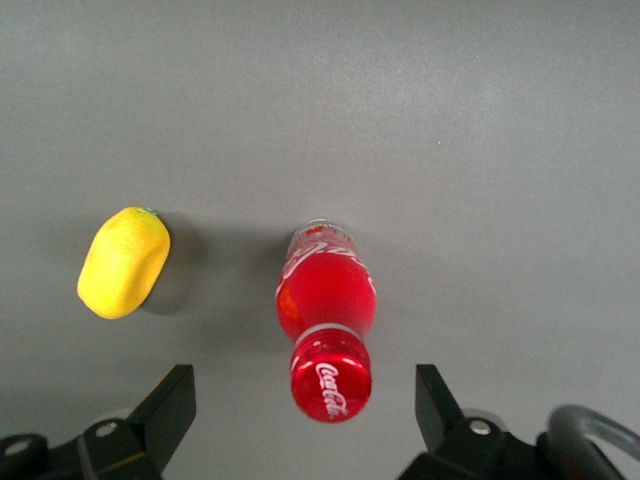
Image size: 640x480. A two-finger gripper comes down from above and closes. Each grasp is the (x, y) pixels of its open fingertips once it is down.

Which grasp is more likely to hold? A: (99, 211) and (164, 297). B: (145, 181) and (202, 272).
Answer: A

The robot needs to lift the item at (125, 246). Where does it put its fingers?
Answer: [[89, 240], [169, 274]]

